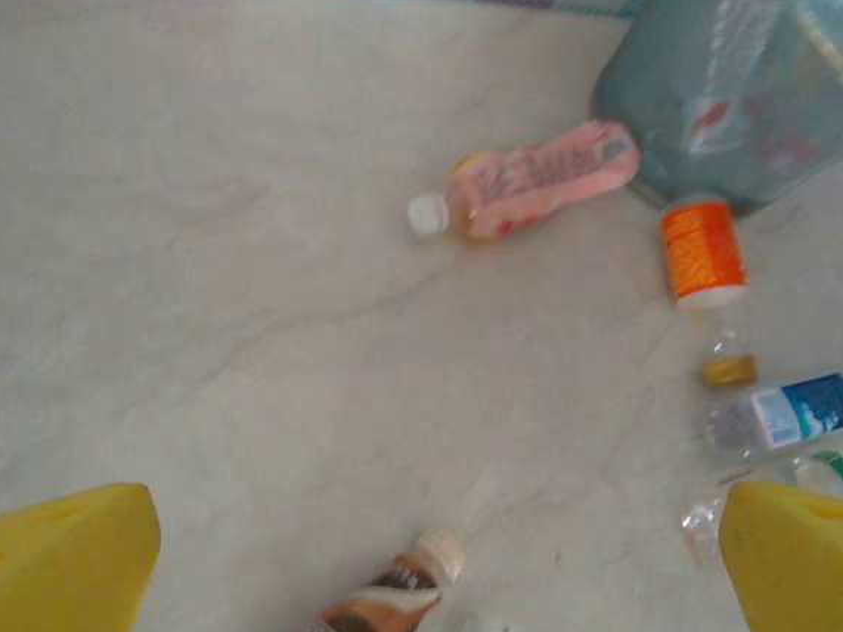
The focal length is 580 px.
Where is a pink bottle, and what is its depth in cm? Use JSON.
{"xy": [539, 182], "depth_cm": 45.5}
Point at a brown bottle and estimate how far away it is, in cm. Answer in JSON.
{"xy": [391, 595], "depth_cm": 33.5}
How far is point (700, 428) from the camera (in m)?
0.471
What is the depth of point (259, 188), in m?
0.465
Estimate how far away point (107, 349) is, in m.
0.390
